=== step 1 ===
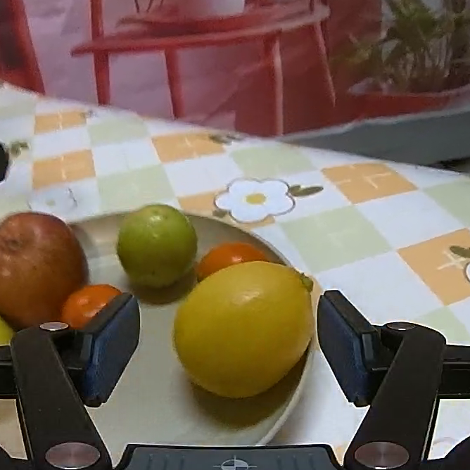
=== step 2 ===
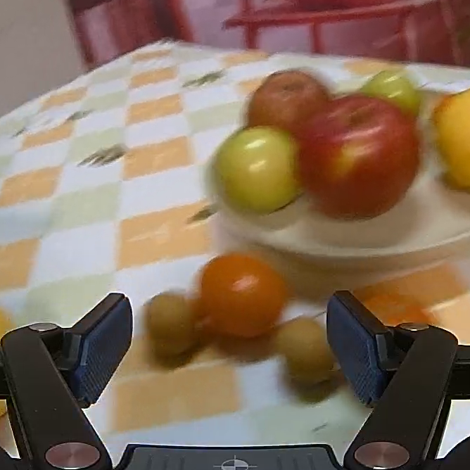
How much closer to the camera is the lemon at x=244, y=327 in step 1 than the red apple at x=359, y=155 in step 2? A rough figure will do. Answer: 4 cm
